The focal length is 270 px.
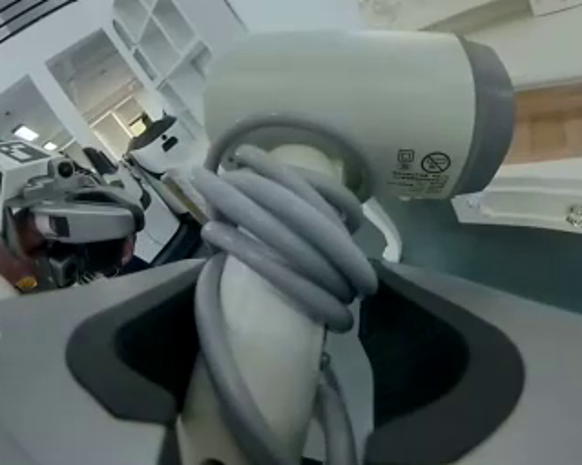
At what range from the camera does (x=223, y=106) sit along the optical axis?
0.310 ft

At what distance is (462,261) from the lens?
43.98 inches

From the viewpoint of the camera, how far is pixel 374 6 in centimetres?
73.1

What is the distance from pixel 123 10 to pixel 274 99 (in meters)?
2.192

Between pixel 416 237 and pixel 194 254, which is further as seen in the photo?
pixel 194 254

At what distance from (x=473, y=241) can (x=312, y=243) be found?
4.298 ft

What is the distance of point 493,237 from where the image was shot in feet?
3.513

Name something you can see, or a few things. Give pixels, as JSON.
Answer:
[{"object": "handle", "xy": [259, 351]}, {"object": "drawer", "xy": [568, 124]}]

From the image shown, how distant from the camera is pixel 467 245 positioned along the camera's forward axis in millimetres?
1137

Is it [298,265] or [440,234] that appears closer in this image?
[298,265]

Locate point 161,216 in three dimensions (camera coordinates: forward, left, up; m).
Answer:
(2.480, 1.197, 0.103)

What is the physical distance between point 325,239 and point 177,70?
2006 mm

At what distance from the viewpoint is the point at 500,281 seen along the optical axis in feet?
3.165

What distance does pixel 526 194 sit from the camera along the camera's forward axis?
1.232ft

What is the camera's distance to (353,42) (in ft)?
0.275

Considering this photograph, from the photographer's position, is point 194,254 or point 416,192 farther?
point 194,254

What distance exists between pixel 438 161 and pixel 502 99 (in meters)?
0.037

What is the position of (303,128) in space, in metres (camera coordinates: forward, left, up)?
(0.092, -0.005, 0.036)
